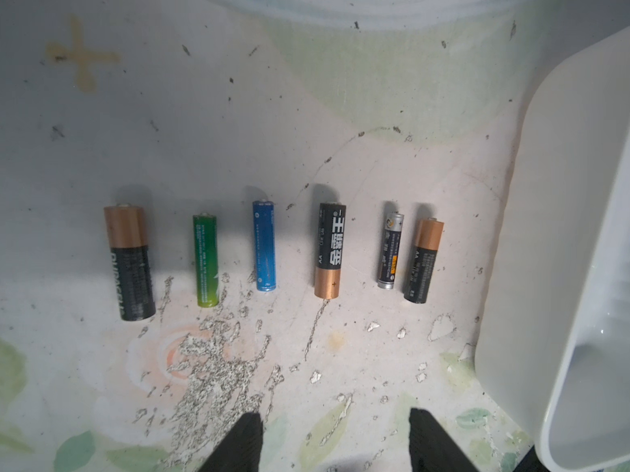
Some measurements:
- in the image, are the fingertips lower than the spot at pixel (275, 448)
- No.
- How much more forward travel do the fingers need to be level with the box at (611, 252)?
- It's 13.7 centimeters.
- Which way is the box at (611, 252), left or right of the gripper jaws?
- Right.
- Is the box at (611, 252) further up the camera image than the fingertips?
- Yes.
